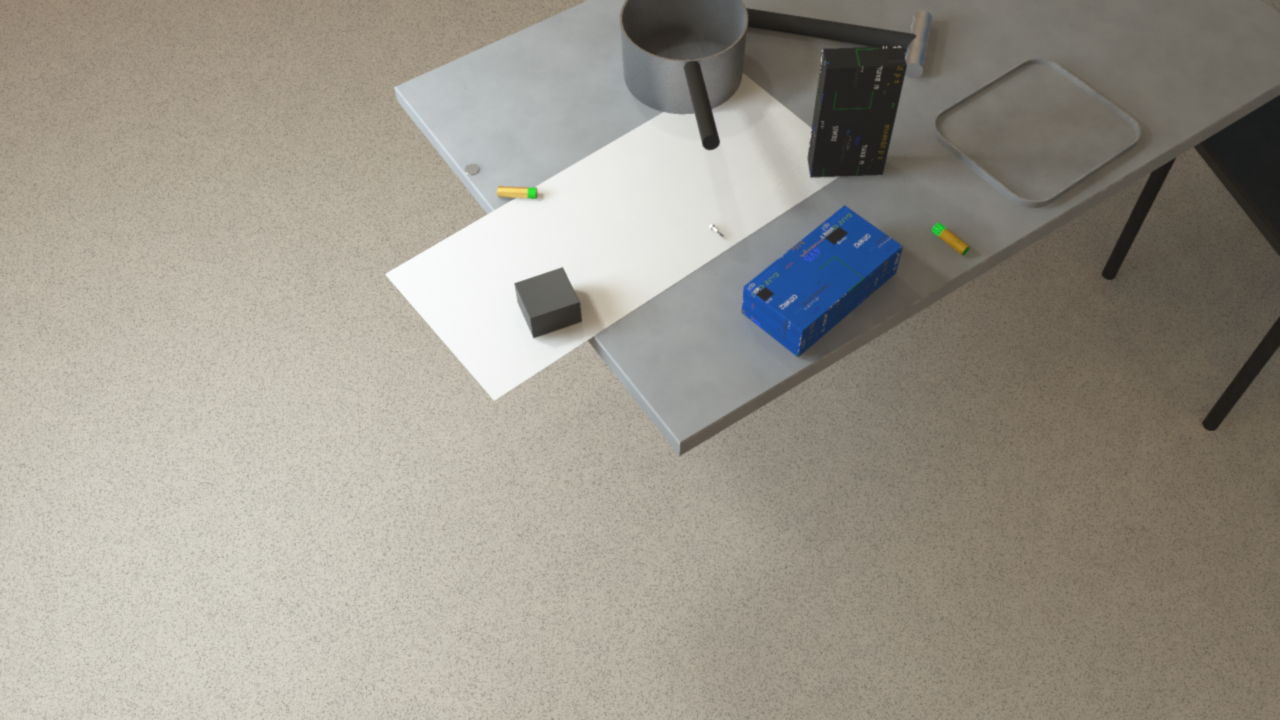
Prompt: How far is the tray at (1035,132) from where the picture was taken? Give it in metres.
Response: The depth is 1.56 meters.

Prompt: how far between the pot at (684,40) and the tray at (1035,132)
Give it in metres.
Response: Straight line: 0.50 meters.

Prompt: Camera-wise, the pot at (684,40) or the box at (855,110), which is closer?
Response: Going with the box.

